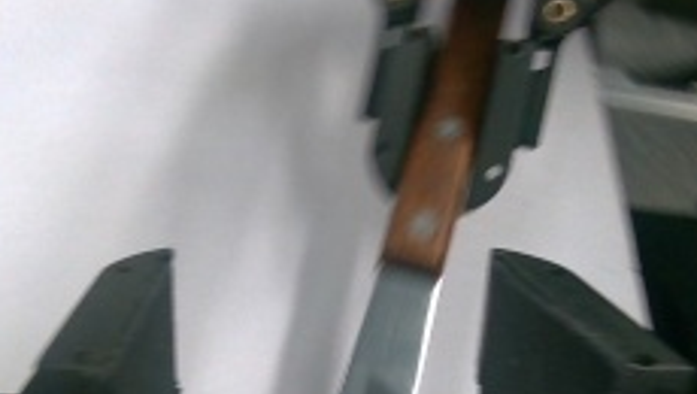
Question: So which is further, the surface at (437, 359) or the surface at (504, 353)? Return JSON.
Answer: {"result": "surface at (437, 359)"}

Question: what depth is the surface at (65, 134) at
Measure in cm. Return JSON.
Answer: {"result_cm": 21.3}

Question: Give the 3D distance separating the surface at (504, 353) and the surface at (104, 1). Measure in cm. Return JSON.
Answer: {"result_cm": 23.3}

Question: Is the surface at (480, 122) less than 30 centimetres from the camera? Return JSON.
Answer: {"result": true}

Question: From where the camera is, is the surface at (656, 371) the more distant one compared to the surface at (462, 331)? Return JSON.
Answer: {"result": false}

